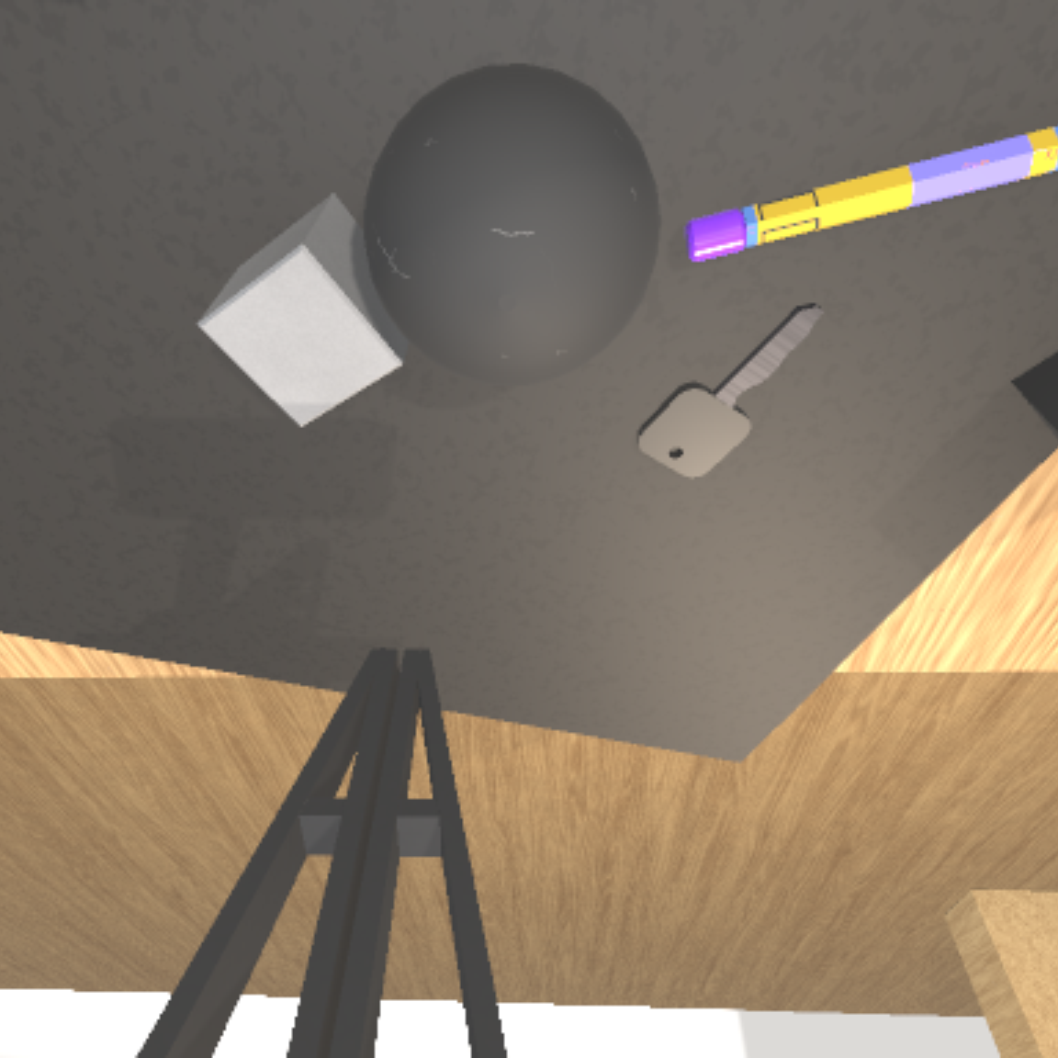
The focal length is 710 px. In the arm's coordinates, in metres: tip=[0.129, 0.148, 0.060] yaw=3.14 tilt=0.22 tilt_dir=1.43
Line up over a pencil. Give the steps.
Pencil: at (946, 177)
Spot straight below the gripper: (452, 353)
Gap right in the image: about 0.100 m
Gap up in the image: about 0.019 m
Image right, in the arm's axes = (cos(yaw), sin(yaw)) = (cos(3.14), sin(3.14)) = (-1.000, 0.002)
Image up, in the arm's axes = (-sin(yaw), cos(yaw)) = (-0.002, -1.000)
Move = gap right * image right + gap up * image up = 0.100 * (-1.000, 0.002) + 0.019 * (-0.002, -1.000) = (-0.100, -0.019) m
Target = tip + move = (0.129, 0.148) + (-0.100, -0.019) = (0.029, 0.129) m
Length of the move = sqrt((-0.100)^2 + (-0.019)^2) = 0.102 m
Lined up before the move (within 0.02 m)? 0.102 >= 0.02, so no
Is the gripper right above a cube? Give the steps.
Cube: at (307, 315)
Spot straight below the gripper: (452, 353)
Gap right in the image: about -0.032 m
Gap up in the image: about -0.004 m
Image right, in the arm's axes = (cos(yaw), sin(yaw)) = (cos(3.14), sin(3.14)) = (-1.000, 0.002)
Image up, in the arm's axes = (-sin(yaw), cos(yaw)) = (-0.002, -1.000)
Move = gap right * image right + gap up * image up = -0.032 * (-1.000, 0.002) + (-0.004) * (-0.002, -1.000) = (0.032, 0.004) m
Target = tip + move = (0.129, 0.148) + (0.032, 0.004) = (0.161, 0.152) m
Length of the move = sqrt(0.032^2 + 0.004^2) = 0.032 m
Lined up (within 0.02 m)? 0.032 >= 0.02, so no
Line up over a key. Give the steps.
Key: at (717, 411)
Spot straight below the gripper: (452, 353)
Gap right in the image: about 0.067 m
Gap up in the image: about -0.043 m
Image right, in the arm's axes = (cos(yaw), sin(yaw)) = (cos(3.14), sin(3.14)) = (-1.000, 0.002)
Image up, in the arm's axes = (-sin(yaw), cos(yaw)) = (-0.002, -1.000)
Move = gap right * image right + gap up * image up = 0.067 * (-1.000, 0.002) + (-0.043) * (-0.002, -1.000) = (-0.067, 0.043) m
Target = tip + move = (0.129, 0.148) + (-0.067, 0.043) = (0.062, 0.191) m
Length of the move = sqrt((-0.067)^2 + 0.043^2) = 0.080 m
Lined up before the move (within 0.02 m)? 0.080 >= 0.02, so no
